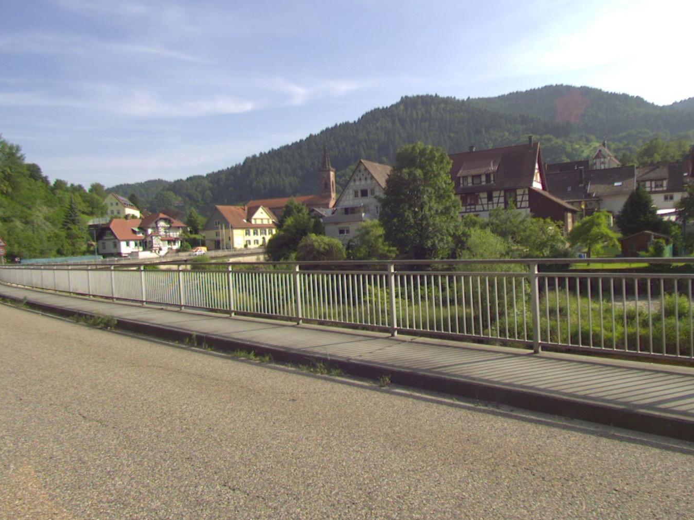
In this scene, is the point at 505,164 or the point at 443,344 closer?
the point at 443,344

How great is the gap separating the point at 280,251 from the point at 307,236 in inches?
529

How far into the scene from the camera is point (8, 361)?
28.4ft

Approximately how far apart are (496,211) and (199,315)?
151 feet

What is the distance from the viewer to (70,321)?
14574mm

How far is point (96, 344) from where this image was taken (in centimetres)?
1033

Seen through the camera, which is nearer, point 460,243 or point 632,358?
point 632,358

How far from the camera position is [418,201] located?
46.7 m

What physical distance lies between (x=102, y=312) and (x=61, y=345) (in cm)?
456

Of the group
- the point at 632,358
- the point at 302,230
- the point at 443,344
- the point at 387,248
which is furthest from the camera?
the point at 302,230

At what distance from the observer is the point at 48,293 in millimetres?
22890

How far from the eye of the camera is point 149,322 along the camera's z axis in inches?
475

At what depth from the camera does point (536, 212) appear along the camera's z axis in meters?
63.0

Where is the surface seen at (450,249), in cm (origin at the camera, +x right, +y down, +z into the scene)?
(945, -95, 4670)

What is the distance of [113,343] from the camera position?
10.4m

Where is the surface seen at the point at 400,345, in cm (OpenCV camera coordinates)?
(372, 569, 3542)

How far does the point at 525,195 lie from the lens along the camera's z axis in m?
63.6

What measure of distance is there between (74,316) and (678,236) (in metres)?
52.6

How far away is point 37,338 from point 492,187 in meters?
61.1

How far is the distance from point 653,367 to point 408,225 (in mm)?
23776

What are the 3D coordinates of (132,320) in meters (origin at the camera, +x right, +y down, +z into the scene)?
(-5.08, 1.40, 12.49)

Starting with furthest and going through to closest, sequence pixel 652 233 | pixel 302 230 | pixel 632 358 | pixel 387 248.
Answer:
pixel 302 230 → pixel 652 233 → pixel 387 248 → pixel 632 358

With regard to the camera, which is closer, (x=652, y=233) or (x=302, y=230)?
(x=652, y=233)
